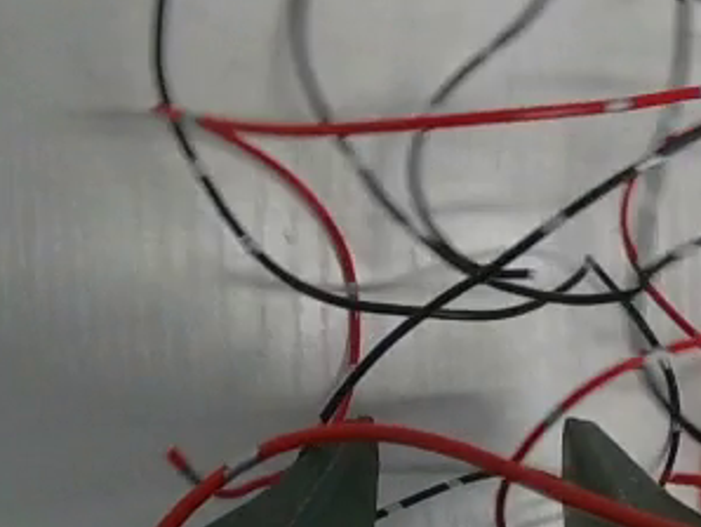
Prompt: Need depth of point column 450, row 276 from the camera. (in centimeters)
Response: approximately 15.5 centimeters

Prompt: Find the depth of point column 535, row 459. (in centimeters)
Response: approximately 16.1 centimeters

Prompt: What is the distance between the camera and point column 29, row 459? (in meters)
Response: approximately 0.136 meters

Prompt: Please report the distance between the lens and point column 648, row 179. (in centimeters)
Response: approximately 16.7 centimeters

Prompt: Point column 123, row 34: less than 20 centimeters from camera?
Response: yep

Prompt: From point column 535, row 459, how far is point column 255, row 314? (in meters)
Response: approximately 0.057 meters

